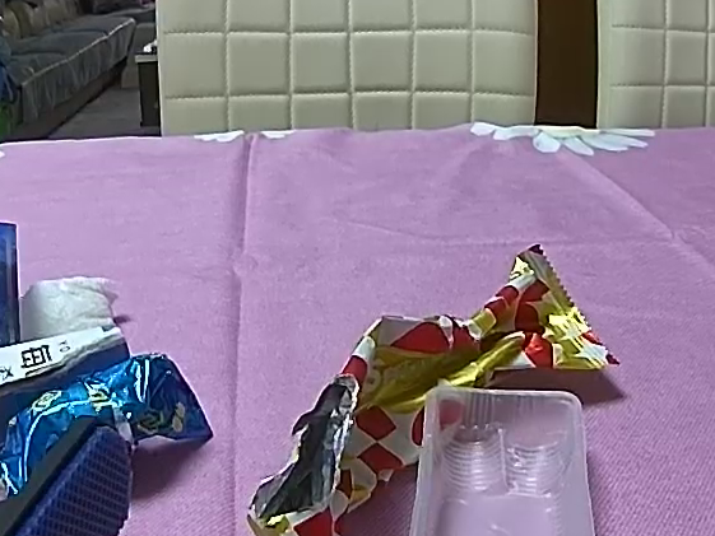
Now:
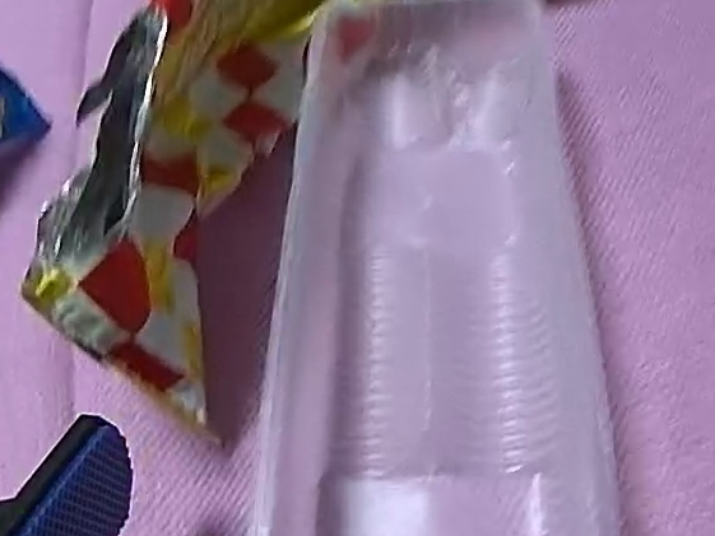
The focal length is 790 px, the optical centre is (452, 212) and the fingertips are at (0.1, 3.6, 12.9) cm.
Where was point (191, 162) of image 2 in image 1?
[348, 476]
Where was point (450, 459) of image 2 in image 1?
out of view
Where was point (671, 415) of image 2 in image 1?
out of view
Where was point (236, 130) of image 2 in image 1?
[367, 463]
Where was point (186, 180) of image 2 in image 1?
[344, 486]
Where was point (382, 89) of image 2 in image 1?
[466, 453]
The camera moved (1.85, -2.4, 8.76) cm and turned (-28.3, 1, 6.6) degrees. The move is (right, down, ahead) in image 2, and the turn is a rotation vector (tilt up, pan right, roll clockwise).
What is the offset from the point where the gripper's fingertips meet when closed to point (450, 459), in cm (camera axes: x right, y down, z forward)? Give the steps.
Same point in image 1: out of view, so can't triangulate
Estimated depth ≈ 13.1 cm
Right of the camera ≈ 0.0 cm
Down from the camera ≈ 4.3 cm
Offset = (right, down, depth) - fingertips = (0.0, 4.3, 13.1) - (0.1, 3.6, 12.9) = (-0.1, 0.7, 0.2) cm
If I closed now, would that point be between the fingertips? yes
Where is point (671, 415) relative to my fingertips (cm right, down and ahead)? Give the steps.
Same point in image 1: out of view, so can't triangulate
Estimated depth ≈ 13.4 cm
Right of the camera ≈ 3.9 cm
Down from the camera ≈ 3.6 cm
Offset = (right, down, depth) - fingertips = (3.9, 3.6, 13.4) - (0.1, 3.6, 12.9) = (3.8, 0.0, 0.5) cm
If I closed now, would that point be between the fingertips? maybe
